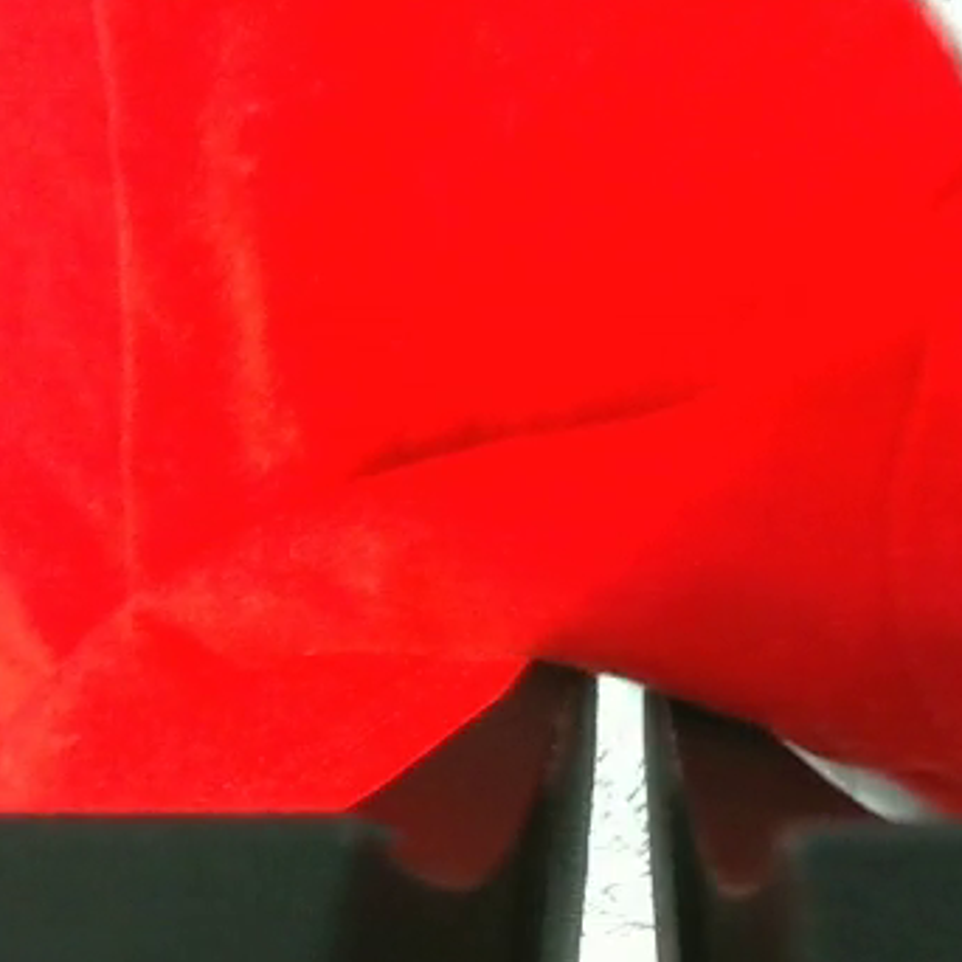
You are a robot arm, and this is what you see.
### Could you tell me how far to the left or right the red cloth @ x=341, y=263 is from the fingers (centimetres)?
3.7 centimetres left

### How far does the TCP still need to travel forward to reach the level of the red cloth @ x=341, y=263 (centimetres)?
roughly 3.6 centimetres

